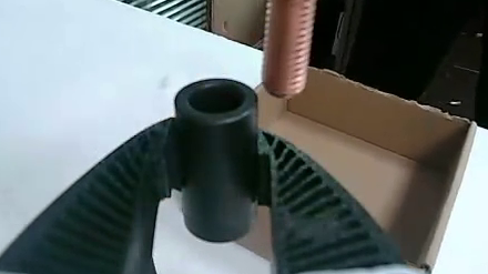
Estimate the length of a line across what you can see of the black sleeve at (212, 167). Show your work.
Actual size ≈ 4.4 cm
Opposite edges: (209, 79), (216, 242)
Size in the image = √((216 − 209)² + (242 − 79)²) = 163 px
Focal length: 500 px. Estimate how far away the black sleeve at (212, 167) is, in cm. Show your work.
Distance = focal length × actual size ÷ size in the image = 500 × 4.4 ÷ 163 = 13.5 cm
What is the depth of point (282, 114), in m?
0.43
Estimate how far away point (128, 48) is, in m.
0.53
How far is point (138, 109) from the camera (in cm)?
43.5
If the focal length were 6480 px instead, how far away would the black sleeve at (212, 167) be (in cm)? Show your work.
Distance = focal length × actual size ÷ size in the image = 6480 × 4.4 ÷ 163 = 174.9 cm
